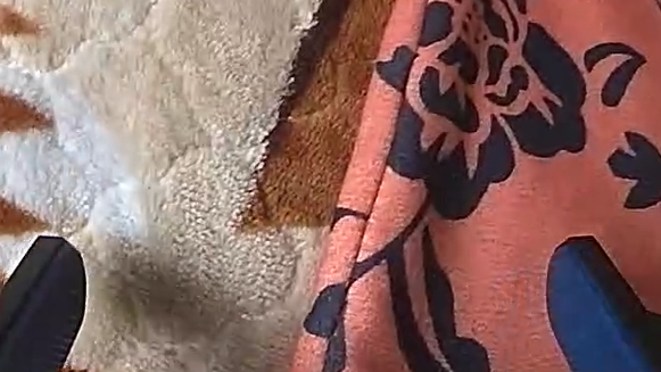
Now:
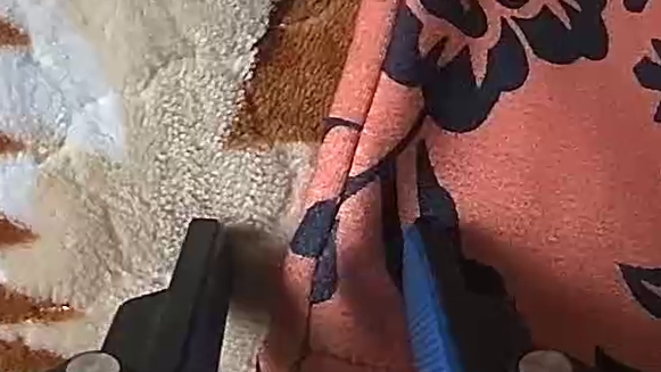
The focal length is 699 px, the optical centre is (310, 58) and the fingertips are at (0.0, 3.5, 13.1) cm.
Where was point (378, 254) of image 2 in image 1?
[384, 334]
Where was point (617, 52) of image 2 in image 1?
[593, 145]
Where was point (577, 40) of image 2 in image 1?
[558, 134]
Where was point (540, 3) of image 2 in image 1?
[527, 101]
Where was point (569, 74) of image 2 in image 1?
[550, 166]
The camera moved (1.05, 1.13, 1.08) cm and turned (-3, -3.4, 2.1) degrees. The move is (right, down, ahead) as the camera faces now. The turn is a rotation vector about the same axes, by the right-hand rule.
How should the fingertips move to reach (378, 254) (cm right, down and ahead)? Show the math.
Match in image 1: (384, 334)
Lens distortion: large, but it mostly cancels out here
Corrected for the turn = (384, 334) rotated by (3, 3.4, -2.1) degrees = (434, 291)
Disparity in x = 434 - 378 = 56 px
Pixels from centre = 434 - 310 = 124 px
Depth = (focal length * move right - pixels from centre * move ahead) / disparity = (699 * 1.05 - 124 * 1.08) / 56 = (733.95 - 133.92) / 56 = 600.03 / 56 = 10.7 cm
Right of the camera = (x - centre x) * depth / focal length = (378 - 310) * 10.7 / 699 = 1.0 cm
Down from the camera = (y - centre y) * depth / focal length = (254 - 58) * 10.7 / 699 = 3.0 cm
Offset = (right, down, depth) - fingertips = (1.0, 3.0, 10.7) - (0.0, 3.5, 13.1) = (1.0, -0.5, -2.4) cm
Would the fingertips close on that exact spot? yes
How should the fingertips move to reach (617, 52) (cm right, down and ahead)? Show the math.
Match in image 1: (593, 145)
Lens distortion: too large to triangulate
Depth by eye: about 14.4 cm
Right of the camera: about 6.8 cm
Down from the camera: about -0.1 cm
Offset = (right, down, depth) - fingertips = (6.8, -0.1, 14.4) - (0.0, 3.5, 13.1) = (6.8, -3.6, 1.3) cm
Would the fingertips close on that exact spot? no
